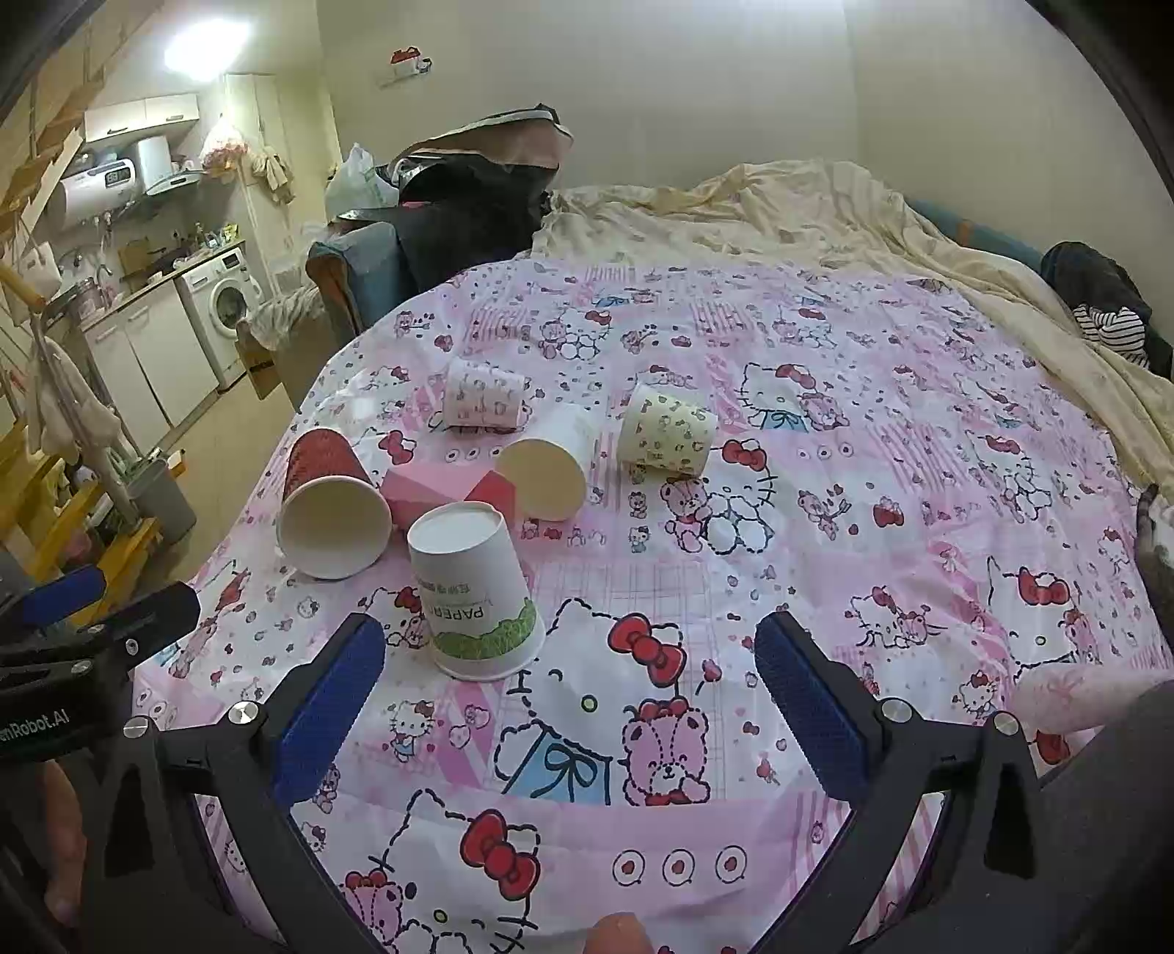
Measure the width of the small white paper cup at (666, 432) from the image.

Close to 72 mm.

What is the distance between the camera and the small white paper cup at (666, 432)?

Roughly 345 mm.

